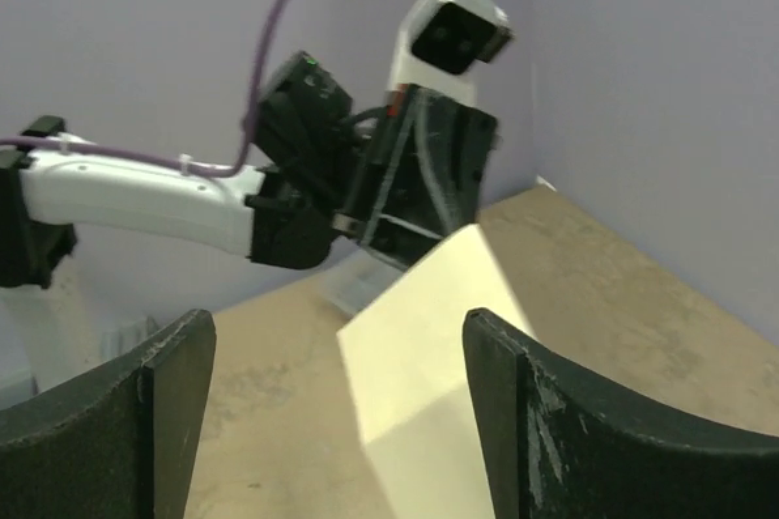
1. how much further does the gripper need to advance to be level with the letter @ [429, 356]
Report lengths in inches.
2.4 inches ahead.
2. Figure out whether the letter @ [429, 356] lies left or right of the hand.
Easy: right.
